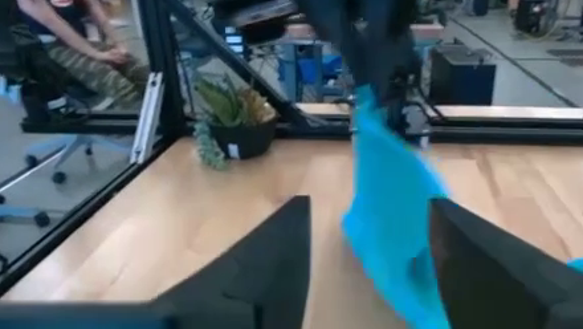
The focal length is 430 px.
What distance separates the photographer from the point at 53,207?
2301 millimetres

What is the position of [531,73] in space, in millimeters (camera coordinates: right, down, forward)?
(2046, -771, 3439)

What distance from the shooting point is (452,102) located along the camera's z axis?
90.32 inches

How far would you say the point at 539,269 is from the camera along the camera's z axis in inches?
2.62

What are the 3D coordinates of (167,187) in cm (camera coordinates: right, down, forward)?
(-16.1, 3.0, 58.5)

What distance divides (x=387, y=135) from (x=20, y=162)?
120.99 inches

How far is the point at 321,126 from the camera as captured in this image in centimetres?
69.5

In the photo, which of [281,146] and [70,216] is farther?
[281,146]

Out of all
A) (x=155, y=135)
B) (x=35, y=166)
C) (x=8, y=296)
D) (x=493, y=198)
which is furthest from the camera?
(x=35, y=166)

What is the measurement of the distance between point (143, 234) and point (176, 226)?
1.38 inches

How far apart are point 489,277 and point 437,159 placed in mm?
561

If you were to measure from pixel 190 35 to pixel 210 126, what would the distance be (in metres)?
0.16

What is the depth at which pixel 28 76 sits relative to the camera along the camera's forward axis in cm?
78.5

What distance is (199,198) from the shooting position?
55.2cm

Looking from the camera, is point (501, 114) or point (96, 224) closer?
point (96, 224)

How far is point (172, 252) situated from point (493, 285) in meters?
0.42

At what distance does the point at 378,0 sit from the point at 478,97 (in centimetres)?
226.1

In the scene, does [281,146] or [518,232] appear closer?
[518,232]

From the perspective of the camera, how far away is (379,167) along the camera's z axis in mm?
240

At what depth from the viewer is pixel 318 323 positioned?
1.140 ft

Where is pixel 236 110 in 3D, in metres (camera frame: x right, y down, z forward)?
(-0.075, -0.076, 0.614)

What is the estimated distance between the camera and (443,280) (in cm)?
9.3

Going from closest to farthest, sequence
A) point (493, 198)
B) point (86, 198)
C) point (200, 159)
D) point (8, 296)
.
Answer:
point (8, 296), point (493, 198), point (86, 198), point (200, 159)
